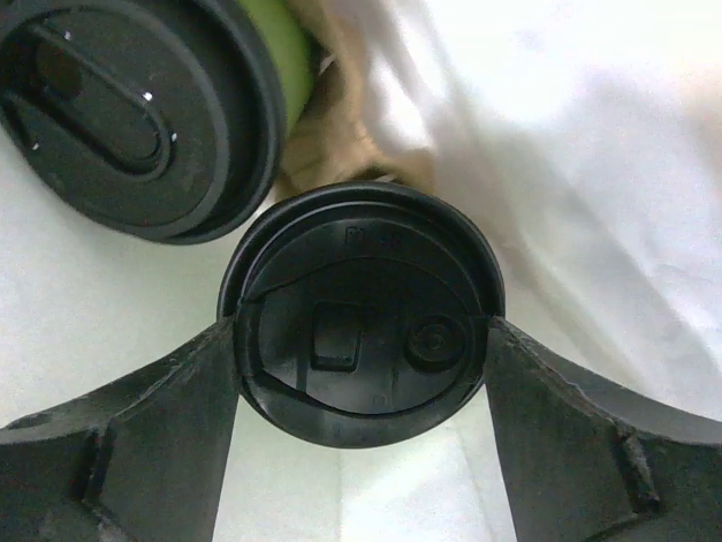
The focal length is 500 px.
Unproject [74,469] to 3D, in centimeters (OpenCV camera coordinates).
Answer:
(-3.6, 2.5, 6.2)

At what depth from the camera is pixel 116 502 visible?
0.239ft

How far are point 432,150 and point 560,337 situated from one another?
0.532ft

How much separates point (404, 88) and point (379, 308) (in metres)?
0.16

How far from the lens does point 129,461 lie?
7.6 centimetres

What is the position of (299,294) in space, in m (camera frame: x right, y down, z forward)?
(-0.017, 0.007, 0.144)

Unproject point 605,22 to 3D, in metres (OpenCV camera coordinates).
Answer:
(0.125, -0.127, 0.251)

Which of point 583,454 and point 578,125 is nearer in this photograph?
point 583,454

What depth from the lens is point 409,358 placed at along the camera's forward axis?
145 millimetres

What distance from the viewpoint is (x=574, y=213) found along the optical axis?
0.984 ft

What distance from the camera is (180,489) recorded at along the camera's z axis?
0.10 meters

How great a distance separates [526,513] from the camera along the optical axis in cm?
10.7

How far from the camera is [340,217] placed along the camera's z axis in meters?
0.14

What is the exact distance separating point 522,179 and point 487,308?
16.3 cm

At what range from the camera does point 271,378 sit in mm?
144

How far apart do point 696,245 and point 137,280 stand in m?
0.35

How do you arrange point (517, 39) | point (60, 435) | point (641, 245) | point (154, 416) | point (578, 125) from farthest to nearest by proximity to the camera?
point (641, 245) → point (578, 125) → point (517, 39) → point (154, 416) → point (60, 435)

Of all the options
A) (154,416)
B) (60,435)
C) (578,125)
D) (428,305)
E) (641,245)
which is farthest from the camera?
(641,245)

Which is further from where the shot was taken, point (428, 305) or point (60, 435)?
point (428, 305)

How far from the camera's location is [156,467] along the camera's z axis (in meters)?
0.09

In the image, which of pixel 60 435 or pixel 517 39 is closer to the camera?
pixel 60 435

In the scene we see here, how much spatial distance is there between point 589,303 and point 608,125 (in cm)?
11.8
